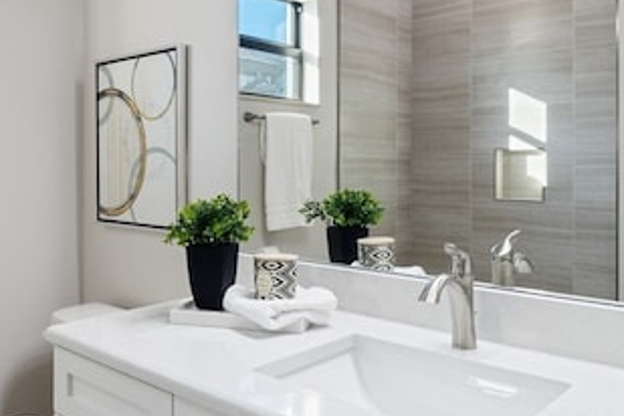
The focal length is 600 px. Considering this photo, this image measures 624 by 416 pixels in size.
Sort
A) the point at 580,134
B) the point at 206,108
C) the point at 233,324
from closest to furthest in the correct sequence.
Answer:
1. the point at 580,134
2. the point at 233,324
3. the point at 206,108

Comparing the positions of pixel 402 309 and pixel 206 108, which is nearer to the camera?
pixel 402 309

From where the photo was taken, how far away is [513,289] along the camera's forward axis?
123 centimetres

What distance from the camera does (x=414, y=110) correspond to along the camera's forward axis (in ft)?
4.43

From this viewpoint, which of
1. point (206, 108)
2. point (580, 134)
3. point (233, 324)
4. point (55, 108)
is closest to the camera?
point (580, 134)

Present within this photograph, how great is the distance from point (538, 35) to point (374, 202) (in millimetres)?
516

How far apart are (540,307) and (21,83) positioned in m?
1.81

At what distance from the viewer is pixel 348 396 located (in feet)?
3.83

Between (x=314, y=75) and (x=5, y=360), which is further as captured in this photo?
(x=5, y=360)

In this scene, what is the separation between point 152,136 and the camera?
192 cm

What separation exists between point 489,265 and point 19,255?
1.63 meters

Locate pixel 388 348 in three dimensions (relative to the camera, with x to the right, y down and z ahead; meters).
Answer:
(0.15, 0.27, 1.22)

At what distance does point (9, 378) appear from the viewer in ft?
6.88

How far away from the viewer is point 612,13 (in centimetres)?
108

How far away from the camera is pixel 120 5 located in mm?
2038

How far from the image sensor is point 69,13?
7.10 ft

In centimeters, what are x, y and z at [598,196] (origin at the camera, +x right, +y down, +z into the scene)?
(52, -2, 113)

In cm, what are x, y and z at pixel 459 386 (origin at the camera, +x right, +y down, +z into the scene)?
(26, 31, 111)

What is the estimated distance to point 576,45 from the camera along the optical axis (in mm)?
1125

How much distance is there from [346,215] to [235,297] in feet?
1.15

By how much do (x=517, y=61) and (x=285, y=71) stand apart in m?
0.62

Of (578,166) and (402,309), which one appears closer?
(578,166)

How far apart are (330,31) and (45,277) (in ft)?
4.67
